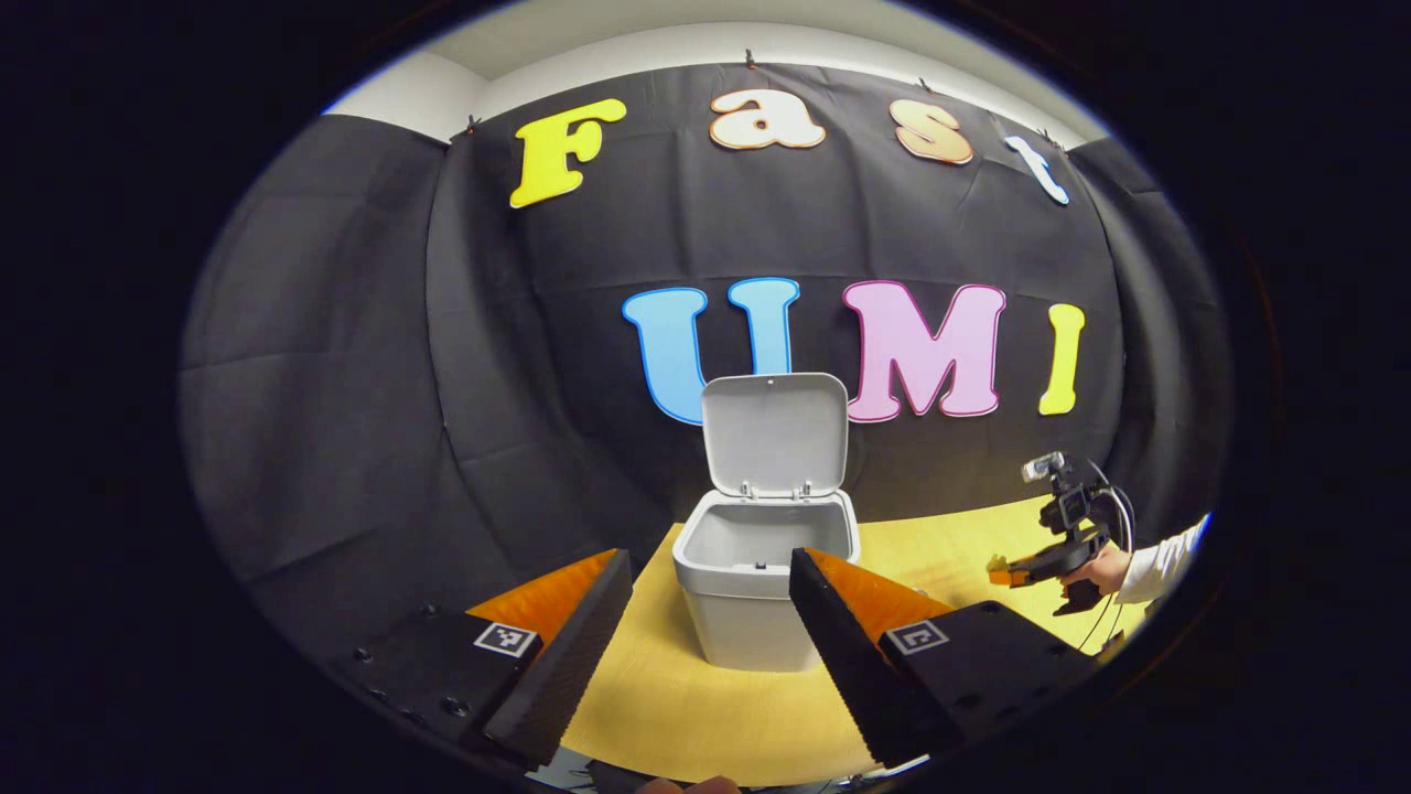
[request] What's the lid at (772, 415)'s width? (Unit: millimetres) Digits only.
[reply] 197
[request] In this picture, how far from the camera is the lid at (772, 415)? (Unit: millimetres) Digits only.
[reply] 463
